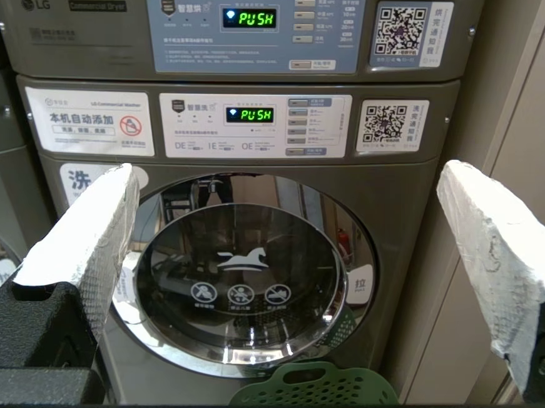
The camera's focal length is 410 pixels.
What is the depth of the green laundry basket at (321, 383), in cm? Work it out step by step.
Real size ≈ 31.6 cm
Opposite edges: (253, 384), (388, 383)
Size in pixels = √((388 - 253)² + (384 - 383)²) = 135 px
Distance = focal length × real size / size in pixels = 410 × 31.6 / 135 = 96.0 cm
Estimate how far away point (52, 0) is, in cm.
52.7
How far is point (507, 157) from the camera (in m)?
0.642
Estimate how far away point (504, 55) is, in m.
0.586
